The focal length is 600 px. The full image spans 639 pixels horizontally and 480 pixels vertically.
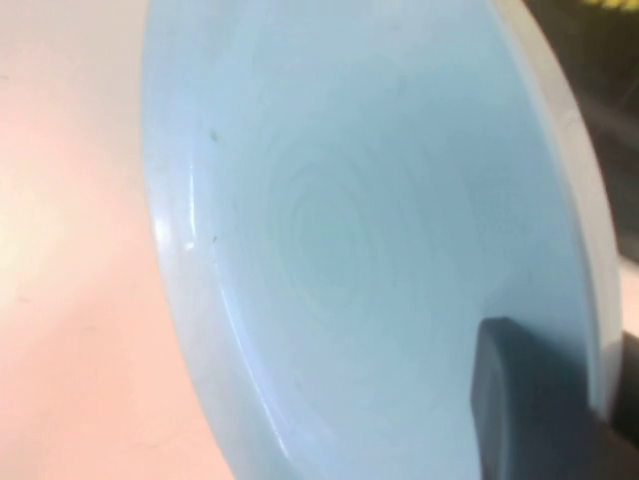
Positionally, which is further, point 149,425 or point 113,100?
point 113,100

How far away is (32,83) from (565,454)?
54.7 cm

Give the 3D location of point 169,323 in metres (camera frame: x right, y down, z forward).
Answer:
(-0.100, 0.054, 0.426)

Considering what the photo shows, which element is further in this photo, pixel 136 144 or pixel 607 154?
pixel 136 144

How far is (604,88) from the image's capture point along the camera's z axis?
378 mm

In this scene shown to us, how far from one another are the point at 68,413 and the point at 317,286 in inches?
12.47

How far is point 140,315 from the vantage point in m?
0.434

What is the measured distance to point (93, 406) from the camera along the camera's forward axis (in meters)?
0.416

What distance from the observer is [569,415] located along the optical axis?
0.079 meters

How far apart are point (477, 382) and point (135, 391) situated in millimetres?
343

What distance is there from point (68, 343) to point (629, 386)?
41.2 cm

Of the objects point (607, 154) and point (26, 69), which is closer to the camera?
point (607, 154)

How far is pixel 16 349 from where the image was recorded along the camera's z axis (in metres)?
0.444

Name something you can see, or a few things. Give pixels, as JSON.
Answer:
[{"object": "plate", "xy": [329, 219]}]

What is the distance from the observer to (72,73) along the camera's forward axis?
1.692 ft

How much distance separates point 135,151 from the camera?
1.586 ft

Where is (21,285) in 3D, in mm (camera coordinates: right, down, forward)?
(-221, 29, 463)

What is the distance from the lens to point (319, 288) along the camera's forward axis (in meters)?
0.170
